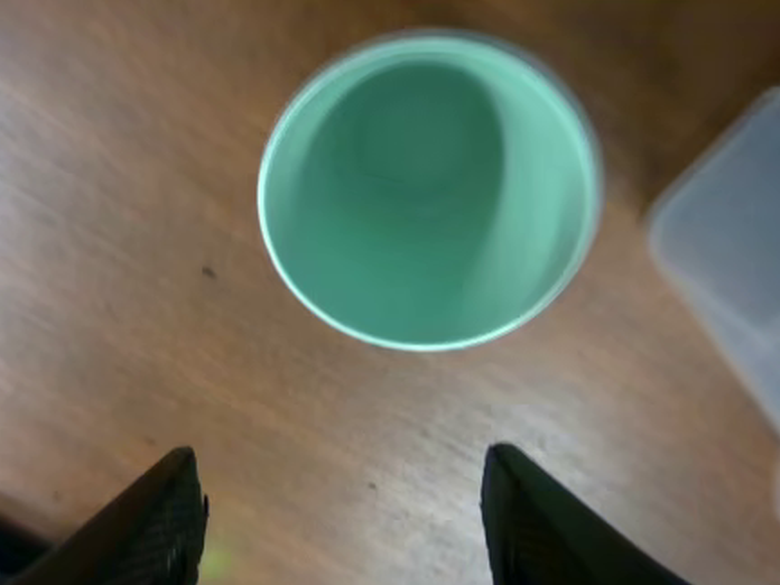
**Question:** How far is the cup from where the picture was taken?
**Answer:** Approx. 21.5 centimeters

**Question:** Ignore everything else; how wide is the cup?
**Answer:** Approx. 7.7 centimeters

